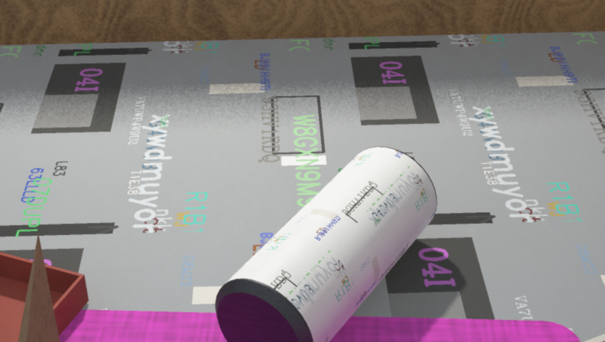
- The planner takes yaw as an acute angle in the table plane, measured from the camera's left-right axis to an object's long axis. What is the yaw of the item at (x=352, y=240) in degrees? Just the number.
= 58
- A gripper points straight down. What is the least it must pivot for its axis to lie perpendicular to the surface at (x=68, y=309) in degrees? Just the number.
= 90
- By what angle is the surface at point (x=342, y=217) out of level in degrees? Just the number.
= 13
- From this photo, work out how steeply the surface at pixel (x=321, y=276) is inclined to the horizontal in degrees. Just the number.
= 39
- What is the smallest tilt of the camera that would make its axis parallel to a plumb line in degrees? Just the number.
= 56
